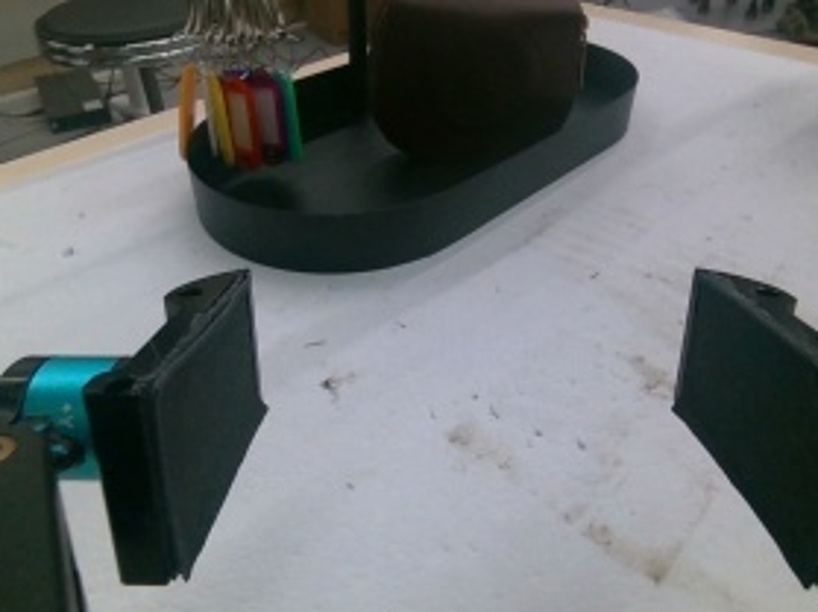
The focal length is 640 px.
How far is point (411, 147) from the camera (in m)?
0.35
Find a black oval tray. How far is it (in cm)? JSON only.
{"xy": [282, 221], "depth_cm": 26.4}
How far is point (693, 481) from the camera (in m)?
0.20
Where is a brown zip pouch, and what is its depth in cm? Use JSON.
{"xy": [476, 51], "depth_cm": 31.4}
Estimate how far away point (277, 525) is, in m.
0.18
